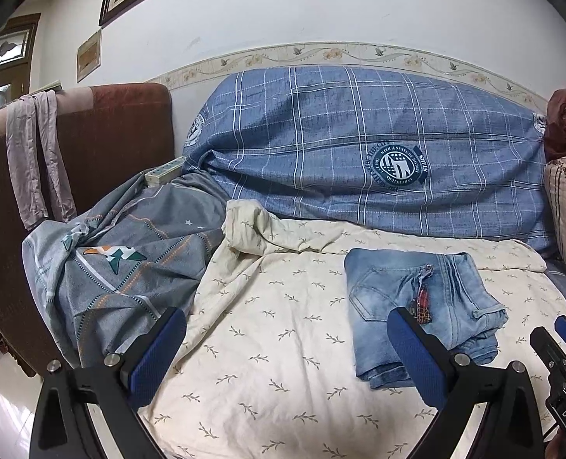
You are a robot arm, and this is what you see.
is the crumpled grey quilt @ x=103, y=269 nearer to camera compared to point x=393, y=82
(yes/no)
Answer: yes
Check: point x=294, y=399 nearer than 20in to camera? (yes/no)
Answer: yes
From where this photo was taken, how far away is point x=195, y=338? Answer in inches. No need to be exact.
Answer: approx. 11in
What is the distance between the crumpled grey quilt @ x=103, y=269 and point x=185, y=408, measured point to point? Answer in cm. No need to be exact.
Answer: approx. 23cm
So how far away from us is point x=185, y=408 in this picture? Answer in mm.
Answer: approx. 199mm
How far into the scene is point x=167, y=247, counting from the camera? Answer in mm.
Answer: approx. 371mm
